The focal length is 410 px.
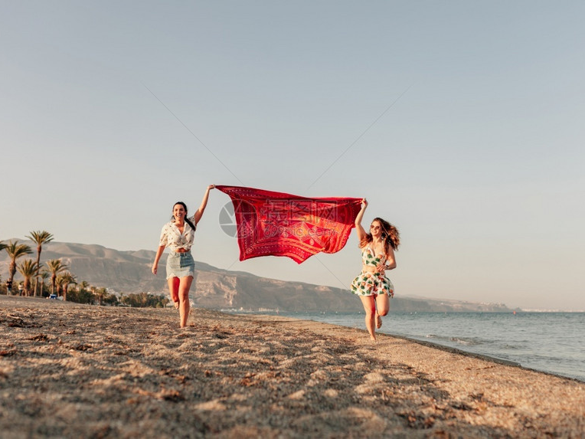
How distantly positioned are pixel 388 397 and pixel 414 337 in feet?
50.7

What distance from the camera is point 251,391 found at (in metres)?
3.64

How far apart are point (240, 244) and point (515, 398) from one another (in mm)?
7200

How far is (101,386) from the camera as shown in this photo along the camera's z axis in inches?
127

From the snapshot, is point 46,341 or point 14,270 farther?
point 14,270

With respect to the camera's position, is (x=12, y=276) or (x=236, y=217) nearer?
(x=236, y=217)

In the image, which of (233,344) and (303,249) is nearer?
(233,344)

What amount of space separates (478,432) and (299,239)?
7.64 metres

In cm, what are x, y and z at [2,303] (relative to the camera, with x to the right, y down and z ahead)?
(-1122, 327, 1564)

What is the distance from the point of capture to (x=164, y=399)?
10.1 feet

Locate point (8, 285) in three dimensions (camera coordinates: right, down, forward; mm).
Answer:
(-26505, 6165, 37766)

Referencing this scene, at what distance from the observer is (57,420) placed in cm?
238

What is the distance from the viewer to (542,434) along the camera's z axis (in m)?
3.13

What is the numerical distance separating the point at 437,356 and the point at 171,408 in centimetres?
541

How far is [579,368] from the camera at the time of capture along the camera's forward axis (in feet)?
37.5

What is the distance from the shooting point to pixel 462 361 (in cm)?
665

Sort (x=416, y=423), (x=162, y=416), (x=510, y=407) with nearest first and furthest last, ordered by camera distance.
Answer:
(x=162, y=416) < (x=416, y=423) < (x=510, y=407)

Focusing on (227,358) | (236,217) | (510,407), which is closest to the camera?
(510,407)

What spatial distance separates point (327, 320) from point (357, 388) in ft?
181

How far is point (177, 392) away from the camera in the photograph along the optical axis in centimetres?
327

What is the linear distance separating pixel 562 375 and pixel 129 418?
9949 mm

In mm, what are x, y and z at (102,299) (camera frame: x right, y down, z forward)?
(-33872, 14196, 72523)

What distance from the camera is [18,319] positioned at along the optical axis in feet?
24.5
